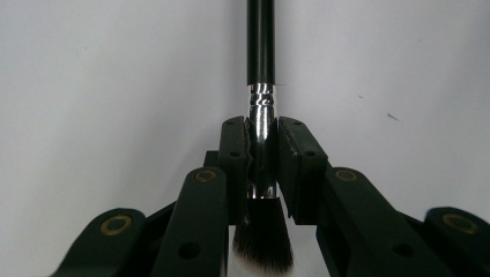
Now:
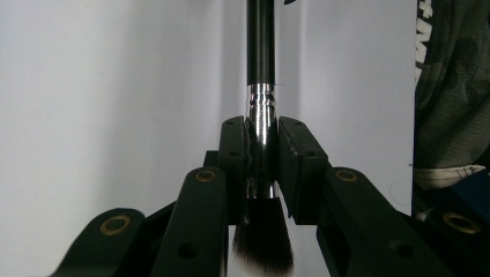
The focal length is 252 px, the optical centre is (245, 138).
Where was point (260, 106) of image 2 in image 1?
moved
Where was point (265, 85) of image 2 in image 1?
moved
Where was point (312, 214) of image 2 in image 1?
on the gripper
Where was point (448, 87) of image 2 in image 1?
out of view
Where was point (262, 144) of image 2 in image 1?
moved
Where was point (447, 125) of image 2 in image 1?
out of view
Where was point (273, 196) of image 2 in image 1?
on the gripper
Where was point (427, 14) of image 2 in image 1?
out of view
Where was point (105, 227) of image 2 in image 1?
on the gripper
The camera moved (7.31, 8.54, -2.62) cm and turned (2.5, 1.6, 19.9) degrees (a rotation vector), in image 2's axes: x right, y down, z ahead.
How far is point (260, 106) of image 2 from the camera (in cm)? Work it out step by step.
In image 1: it moved, so can't triangulate
Estimated depth ≈ 9.0 cm
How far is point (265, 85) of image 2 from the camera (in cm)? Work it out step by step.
In image 1: it moved, so can't triangulate
Estimated depth ≈ 8.9 cm
